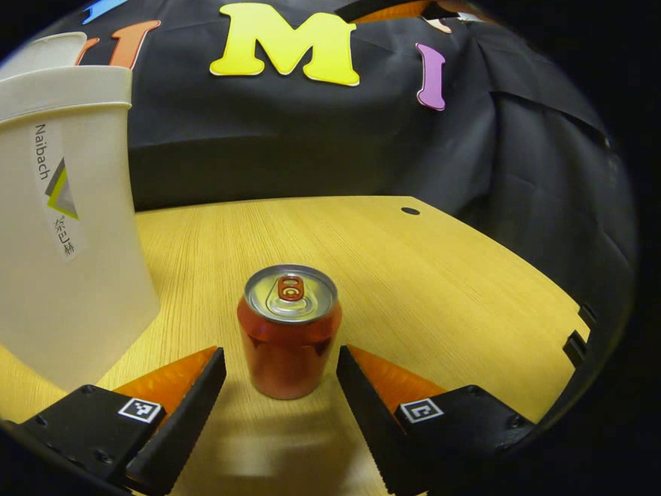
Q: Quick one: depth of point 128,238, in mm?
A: 154 millimeters
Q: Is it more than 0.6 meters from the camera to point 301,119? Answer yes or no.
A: No
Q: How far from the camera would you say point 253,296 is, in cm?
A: 12.4 centimeters
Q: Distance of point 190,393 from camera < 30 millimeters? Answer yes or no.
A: No
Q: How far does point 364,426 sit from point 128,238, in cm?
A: 23.1 centimeters
